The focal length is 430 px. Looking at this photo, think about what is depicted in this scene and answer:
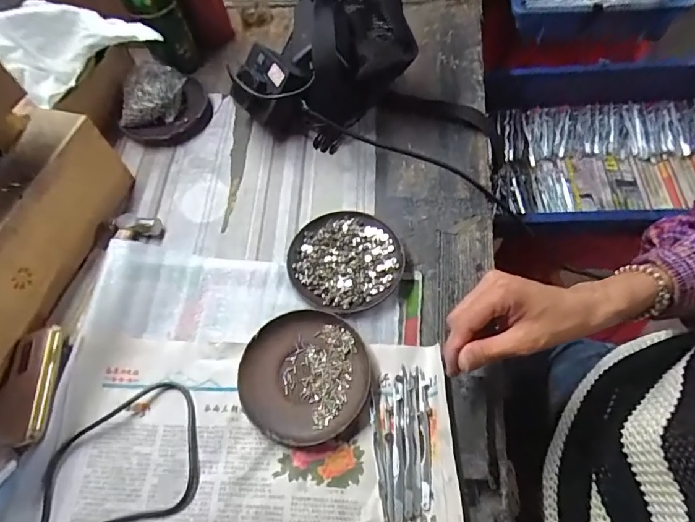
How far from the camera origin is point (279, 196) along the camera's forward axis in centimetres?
49.9

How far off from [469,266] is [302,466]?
24.7cm

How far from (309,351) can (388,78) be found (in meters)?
0.332

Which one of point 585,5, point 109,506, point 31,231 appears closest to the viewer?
point 109,506

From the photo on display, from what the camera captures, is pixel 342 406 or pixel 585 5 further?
pixel 585 5

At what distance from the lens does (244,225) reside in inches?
19.10

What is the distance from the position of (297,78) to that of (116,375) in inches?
14.36

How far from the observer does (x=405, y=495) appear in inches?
13.41

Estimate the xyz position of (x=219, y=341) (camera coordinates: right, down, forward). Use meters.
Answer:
(-0.125, 0.078, 0.419)

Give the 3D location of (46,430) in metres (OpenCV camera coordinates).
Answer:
(-0.266, 0.150, 0.381)

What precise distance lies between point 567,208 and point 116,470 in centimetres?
63.5

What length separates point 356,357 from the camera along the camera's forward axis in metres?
0.392

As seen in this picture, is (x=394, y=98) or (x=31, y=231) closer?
(x=31, y=231)

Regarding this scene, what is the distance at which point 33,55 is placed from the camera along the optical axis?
1.619 ft

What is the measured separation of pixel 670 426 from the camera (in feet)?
0.998

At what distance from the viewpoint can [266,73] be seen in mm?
512

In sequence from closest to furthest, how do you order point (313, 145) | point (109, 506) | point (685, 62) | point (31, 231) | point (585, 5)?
1. point (109, 506)
2. point (31, 231)
3. point (313, 145)
4. point (685, 62)
5. point (585, 5)

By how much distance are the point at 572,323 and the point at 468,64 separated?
398 mm

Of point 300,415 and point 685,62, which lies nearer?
point 300,415

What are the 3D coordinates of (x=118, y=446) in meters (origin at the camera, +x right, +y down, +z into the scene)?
(-0.204, 0.165, 0.383)

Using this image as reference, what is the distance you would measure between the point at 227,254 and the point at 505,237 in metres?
0.373

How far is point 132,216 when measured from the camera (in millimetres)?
486

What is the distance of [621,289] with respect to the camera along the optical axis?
13.52 inches
